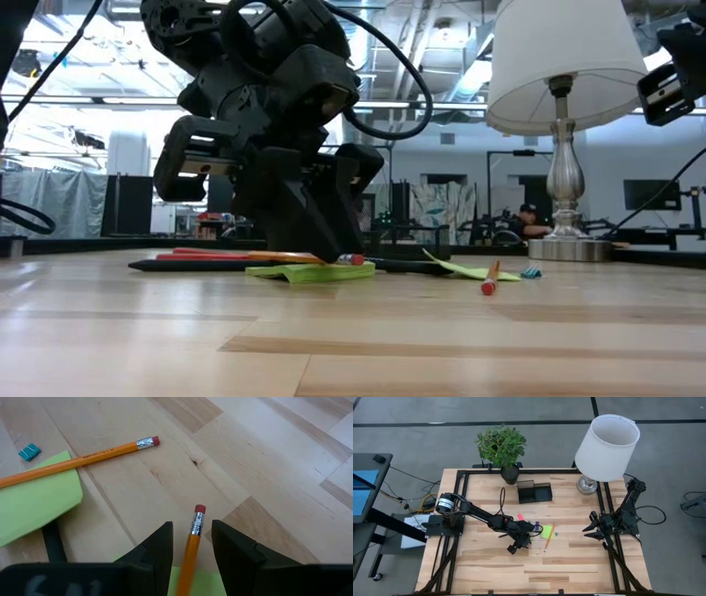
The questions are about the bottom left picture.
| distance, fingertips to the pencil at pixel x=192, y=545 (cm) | 1.0 |
